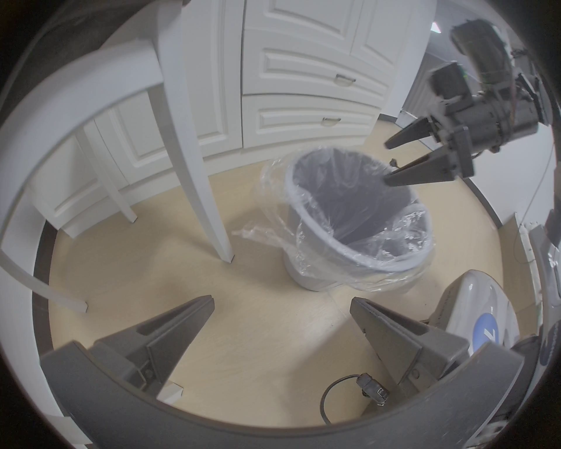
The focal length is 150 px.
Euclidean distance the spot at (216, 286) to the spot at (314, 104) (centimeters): 67.0
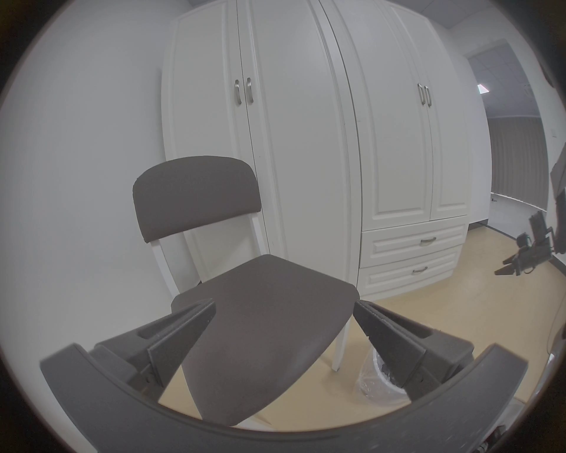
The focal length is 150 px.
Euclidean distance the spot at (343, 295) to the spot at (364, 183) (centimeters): 44.1
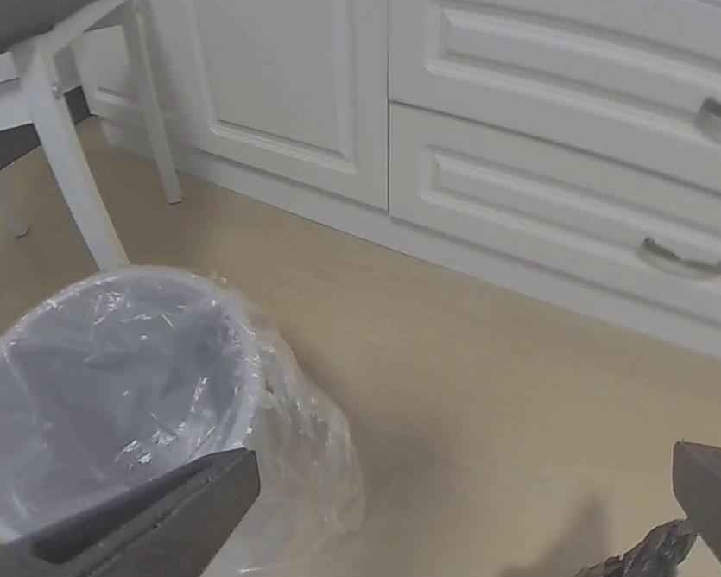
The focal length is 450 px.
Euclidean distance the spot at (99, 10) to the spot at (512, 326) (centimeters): 65.4
